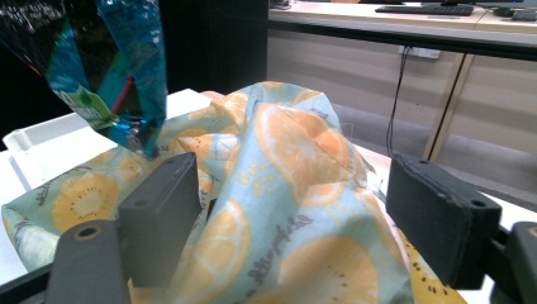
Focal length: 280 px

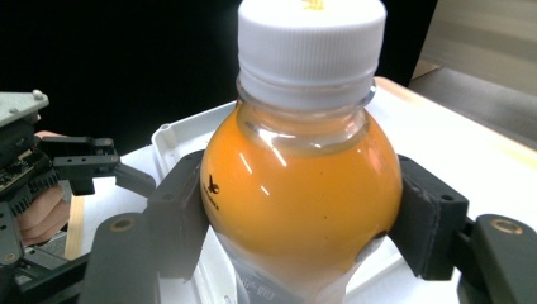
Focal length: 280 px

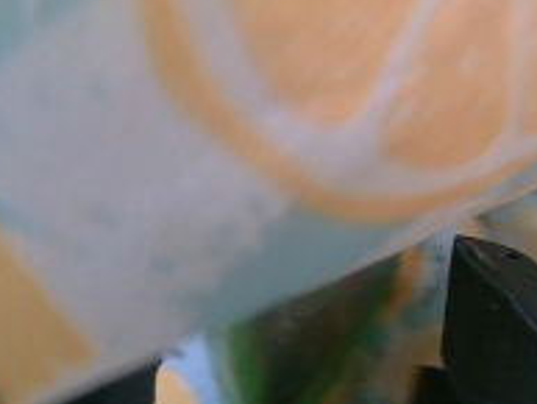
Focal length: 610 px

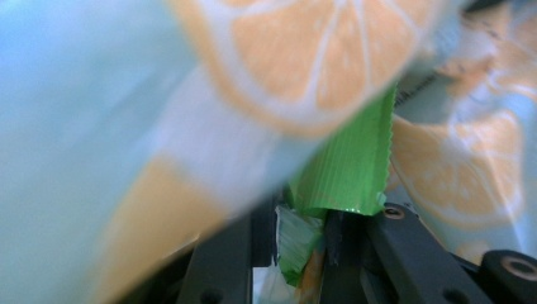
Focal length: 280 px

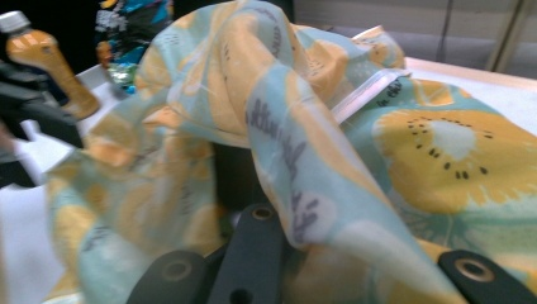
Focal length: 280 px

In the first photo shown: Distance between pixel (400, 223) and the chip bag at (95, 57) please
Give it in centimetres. 19 cm
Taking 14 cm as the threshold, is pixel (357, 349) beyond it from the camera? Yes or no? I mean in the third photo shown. Yes
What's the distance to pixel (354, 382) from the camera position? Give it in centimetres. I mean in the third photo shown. 22 cm
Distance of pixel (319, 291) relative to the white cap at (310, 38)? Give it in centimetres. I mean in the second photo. 7 cm
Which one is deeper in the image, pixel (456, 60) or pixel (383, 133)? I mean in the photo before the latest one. Pixel (456, 60)
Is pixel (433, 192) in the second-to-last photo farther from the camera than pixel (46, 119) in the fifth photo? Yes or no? No
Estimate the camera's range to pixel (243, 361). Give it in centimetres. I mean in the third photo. 20 cm
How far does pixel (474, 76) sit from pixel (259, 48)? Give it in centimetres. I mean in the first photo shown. 98 cm
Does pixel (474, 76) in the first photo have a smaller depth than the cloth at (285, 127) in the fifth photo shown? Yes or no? No
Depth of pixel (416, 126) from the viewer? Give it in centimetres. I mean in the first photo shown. 142 cm
